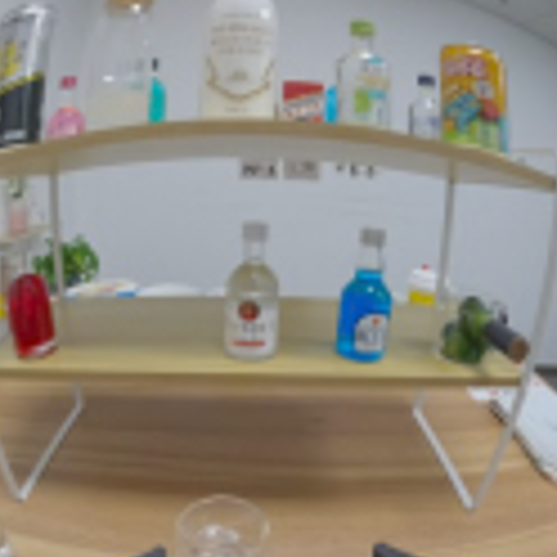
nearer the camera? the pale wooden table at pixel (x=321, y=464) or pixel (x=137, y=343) Looks like pixel (x=137, y=343).
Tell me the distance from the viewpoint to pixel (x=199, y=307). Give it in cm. About 41.1 centimetres from the camera.
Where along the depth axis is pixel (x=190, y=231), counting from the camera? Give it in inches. Looks like 81.2 inches.
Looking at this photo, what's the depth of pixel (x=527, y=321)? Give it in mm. 2293 millimetres from the camera.
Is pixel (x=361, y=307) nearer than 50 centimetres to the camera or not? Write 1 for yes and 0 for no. 1
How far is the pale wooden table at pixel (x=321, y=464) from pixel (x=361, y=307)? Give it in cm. Somewhere around 21.6 centimetres.
